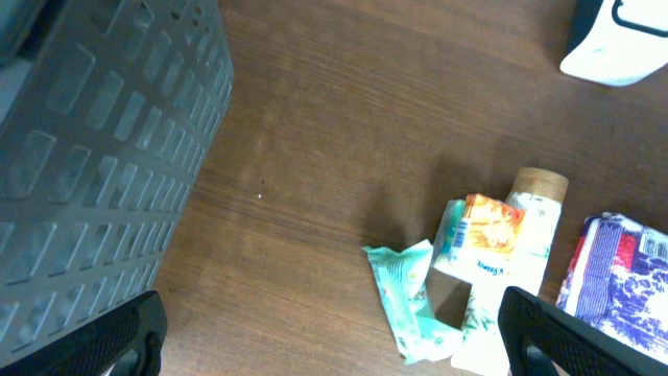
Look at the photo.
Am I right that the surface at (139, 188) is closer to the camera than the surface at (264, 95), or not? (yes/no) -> Yes
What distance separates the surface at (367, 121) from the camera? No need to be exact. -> That's 383 mm.
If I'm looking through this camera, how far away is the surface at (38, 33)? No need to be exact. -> Looks like 108 mm.
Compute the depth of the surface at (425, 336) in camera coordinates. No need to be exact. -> 309 mm.
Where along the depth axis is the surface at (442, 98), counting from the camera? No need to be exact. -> 392 mm.
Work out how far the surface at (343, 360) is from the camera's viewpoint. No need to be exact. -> Around 347 mm.
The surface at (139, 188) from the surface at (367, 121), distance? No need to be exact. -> Around 243 mm.
